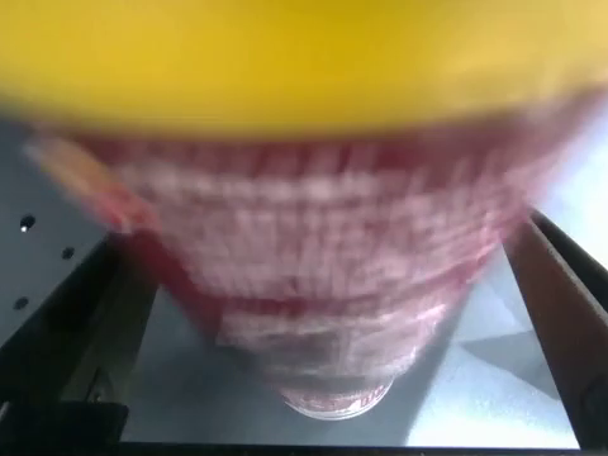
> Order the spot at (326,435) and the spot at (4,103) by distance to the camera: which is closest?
The spot at (4,103).
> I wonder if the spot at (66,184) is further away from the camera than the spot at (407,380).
Nope.
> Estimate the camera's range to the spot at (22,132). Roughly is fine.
Roughly 0.13 m.
